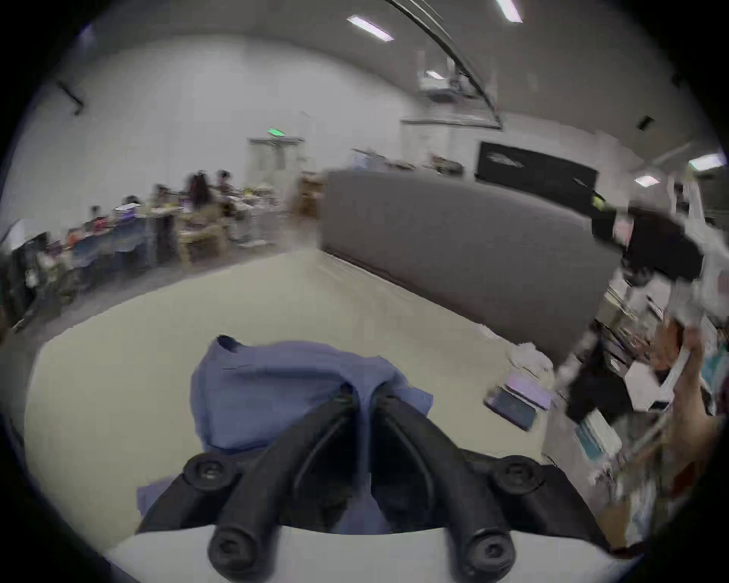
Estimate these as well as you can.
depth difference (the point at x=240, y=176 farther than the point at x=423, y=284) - 141.6 in.
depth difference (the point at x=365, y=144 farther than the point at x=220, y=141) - 123.5 in.
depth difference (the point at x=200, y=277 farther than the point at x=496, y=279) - 9.6 in.
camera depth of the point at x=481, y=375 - 21.2 in.
